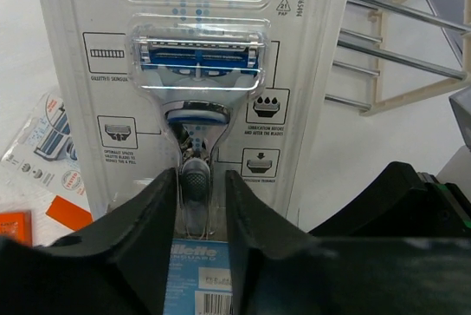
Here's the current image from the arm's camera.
Counting only the direction the gripper points, the orange box at [12, 225] is ahead of the jaw tips by 89 millimetres.
The depth of the Gillette pack at [193, 42] is 120 millimetres.
To reach the orange box at [12, 225], the hand has to go left.
